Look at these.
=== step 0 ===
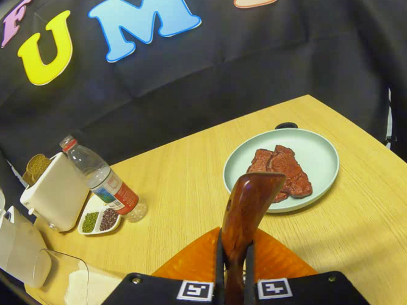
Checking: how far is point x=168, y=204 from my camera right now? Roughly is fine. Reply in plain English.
Roughly 38 cm.
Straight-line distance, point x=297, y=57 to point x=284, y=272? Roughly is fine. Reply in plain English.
Close to 68 cm.
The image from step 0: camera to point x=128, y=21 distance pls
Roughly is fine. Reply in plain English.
48 cm from the camera.
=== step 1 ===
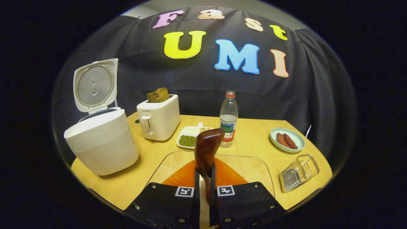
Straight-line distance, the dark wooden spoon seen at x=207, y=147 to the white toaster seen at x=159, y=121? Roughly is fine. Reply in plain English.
Around 29 cm, point to point.
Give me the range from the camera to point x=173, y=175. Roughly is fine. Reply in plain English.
Somewhere near 9 cm.
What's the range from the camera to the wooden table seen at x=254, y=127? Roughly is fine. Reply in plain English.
About 52 cm from the camera.
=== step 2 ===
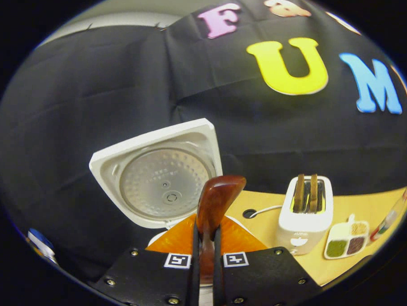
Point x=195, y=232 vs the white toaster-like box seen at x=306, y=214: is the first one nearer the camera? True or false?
True.
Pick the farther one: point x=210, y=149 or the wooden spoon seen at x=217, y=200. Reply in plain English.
Point x=210, y=149 is deeper.
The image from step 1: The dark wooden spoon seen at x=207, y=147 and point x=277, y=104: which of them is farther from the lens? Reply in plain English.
Point x=277, y=104 lies farther out.
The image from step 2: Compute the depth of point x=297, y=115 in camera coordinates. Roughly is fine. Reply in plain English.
Roughly 49 cm from the viewpoint.
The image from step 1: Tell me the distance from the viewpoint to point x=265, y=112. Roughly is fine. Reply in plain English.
It's roughly 72 cm from the lens.
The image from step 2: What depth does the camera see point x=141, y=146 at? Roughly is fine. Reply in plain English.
Maybe 22 cm.
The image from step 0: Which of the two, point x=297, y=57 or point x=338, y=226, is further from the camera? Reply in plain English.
That's point x=297, y=57.
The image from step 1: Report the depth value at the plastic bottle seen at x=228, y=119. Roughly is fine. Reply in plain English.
I'd estimate 32 cm.
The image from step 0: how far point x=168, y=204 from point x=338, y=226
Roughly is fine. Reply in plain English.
Somewhere around 30 cm.
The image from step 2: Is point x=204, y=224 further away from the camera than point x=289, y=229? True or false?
False.
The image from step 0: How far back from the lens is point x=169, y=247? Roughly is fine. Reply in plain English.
Around 29 cm.
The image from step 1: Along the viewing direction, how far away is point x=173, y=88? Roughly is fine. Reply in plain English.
It's about 71 cm away.
